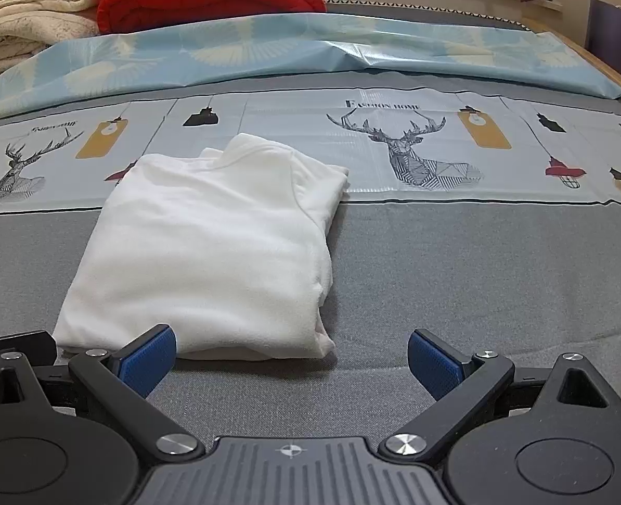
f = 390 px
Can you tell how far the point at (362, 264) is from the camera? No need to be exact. approximately 36 cm
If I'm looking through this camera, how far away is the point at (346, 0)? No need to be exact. approximately 118 cm
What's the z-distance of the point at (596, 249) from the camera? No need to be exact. approximately 37 cm
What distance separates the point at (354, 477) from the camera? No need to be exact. approximately 5 cm
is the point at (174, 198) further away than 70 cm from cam no
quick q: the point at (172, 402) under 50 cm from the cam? yes
